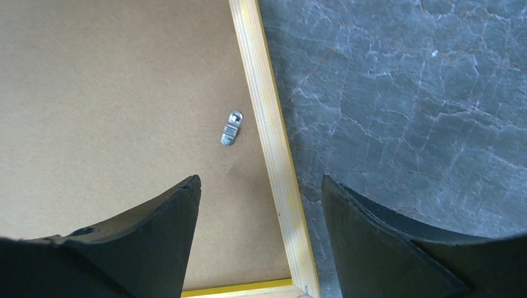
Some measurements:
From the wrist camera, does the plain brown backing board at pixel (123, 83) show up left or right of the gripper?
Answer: left
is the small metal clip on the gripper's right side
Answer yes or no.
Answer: no
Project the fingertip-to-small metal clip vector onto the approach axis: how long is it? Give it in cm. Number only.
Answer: 4.0
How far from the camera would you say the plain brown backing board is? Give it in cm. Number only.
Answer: 18.0
